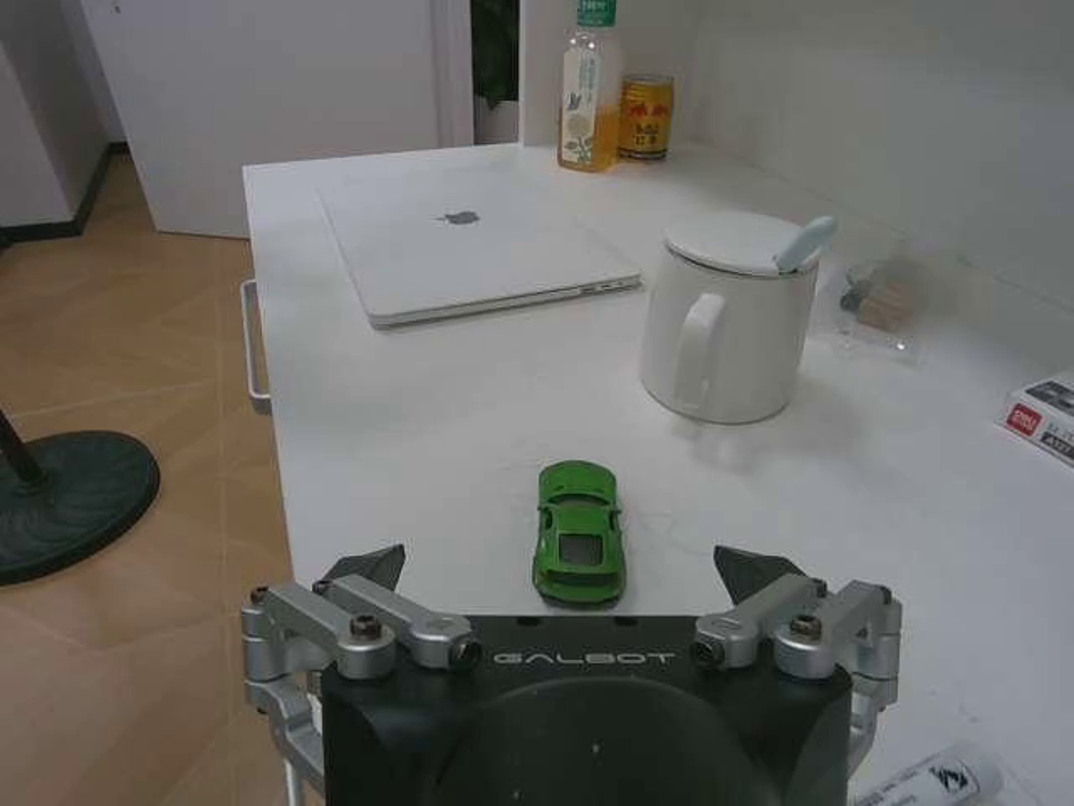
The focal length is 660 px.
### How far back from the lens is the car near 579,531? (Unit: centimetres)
I'd estimate 27.0cm.

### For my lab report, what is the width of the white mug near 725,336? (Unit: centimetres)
I'd put it at 8.5cm.

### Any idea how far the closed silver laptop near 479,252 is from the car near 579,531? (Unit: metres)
I'd say 0.311m.

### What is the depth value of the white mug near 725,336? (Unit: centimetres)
About 33.4cm from the camera.

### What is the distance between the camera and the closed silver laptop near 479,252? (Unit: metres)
Roughly 0.520m from the viewpoint.

